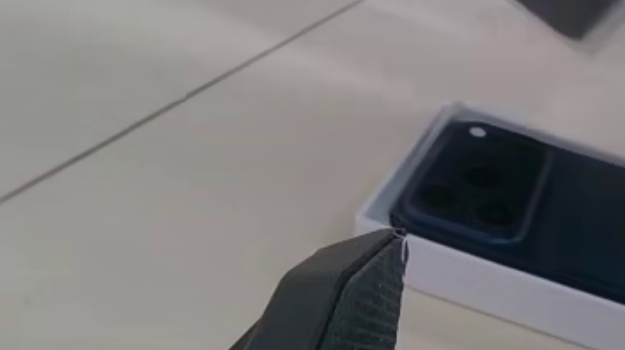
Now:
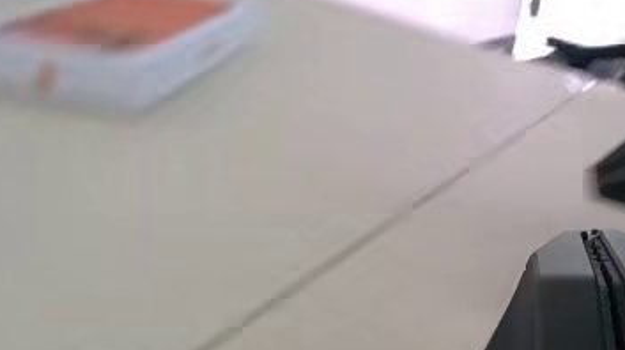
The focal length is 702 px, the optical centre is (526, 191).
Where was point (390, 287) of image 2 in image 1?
[352, 53]
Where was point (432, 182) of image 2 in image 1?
out of view
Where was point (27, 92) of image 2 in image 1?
out of view
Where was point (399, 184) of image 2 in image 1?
out of view
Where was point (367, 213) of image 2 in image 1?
[327, 3]
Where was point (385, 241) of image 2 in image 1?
[344, 23]
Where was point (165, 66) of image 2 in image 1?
out of view
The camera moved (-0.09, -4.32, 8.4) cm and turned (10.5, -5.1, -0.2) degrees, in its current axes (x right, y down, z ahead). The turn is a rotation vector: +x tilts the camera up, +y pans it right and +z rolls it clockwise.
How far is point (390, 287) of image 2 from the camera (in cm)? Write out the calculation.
Same point in image 1: (352, 53)
Lens distortion: small
With the camera's turn undone = (352, 53) rotated by (-10.5, 5.1, 0.2) degrees = (420, 184)
Disparity in y = 184 - 287 = -103 px
Pixels from centre = 184 - 191 = -7 px
Depth = (focal length * move down - pixels from centre * move ahead) / disparity = (702 * (-4.32) - (-7) * 8.4) / (-103) = (-3032.64 - (-58.8)) / (-103) = -2973.84 / (-103) = 28.9 cm
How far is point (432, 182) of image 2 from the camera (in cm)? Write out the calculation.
Same point in image 1: out of view, so can't triangulate
Depth by eye ~ 37.8 cm
